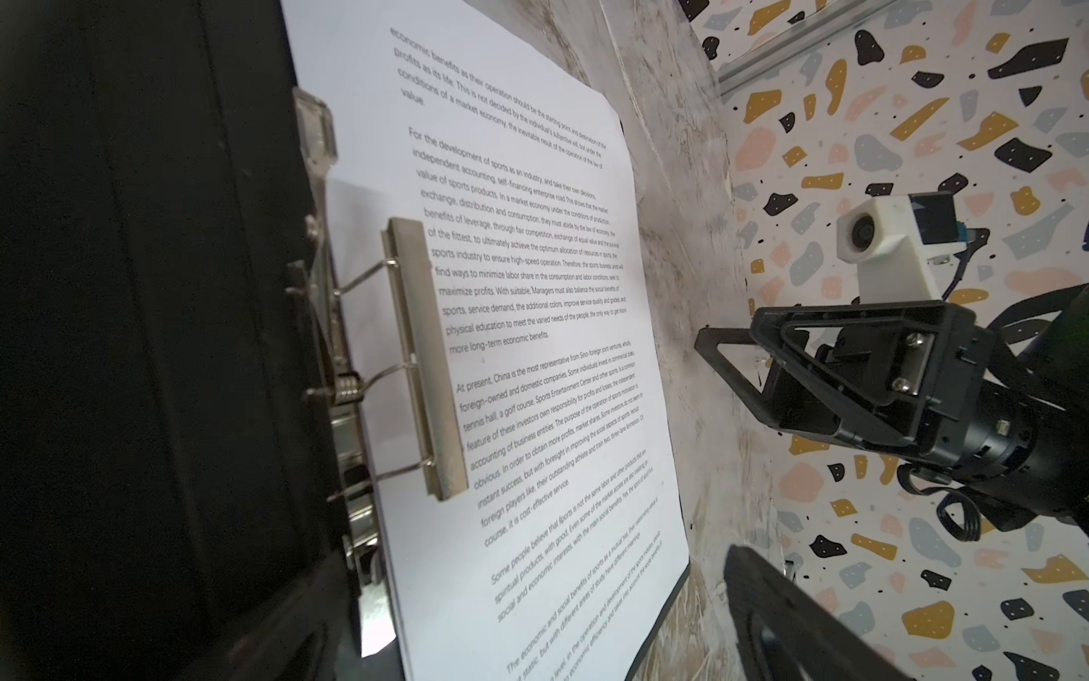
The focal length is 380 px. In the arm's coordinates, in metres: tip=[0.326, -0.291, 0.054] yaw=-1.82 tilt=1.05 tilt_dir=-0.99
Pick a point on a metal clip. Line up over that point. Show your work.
Metal clip: pixel (424, 353)
Going straight down, the gripper lands at: (436, 553)
Offset right in the image ≈ -0.010 m
Offset up in the image ≈ 0.058 m
Image right, in the arm's axes = (cos(yaw), sin(yaw)) = (cos(-1.82), sin(-1.82)) = (-0.247, -0.969)
Image up, in the arm's axes = (-sin(yaw), cos(yaw)) = (0.969, -0.247)
Move = offset right × image right + offset up × image up = -0.010 × (-0.247, -0.969) + 0.058 × (0.969, -0.247) = (0.059, -0.005) m
New position = tip + move = (0.326, -0.291) + (0.059, -0.005) = (0.385, -0.296) m
Distance to move = √(0.059² + (-0.005)²) = 0.059 m
Lined up already (within 0.02 m)? 0.059 ≥ 0.02, so no
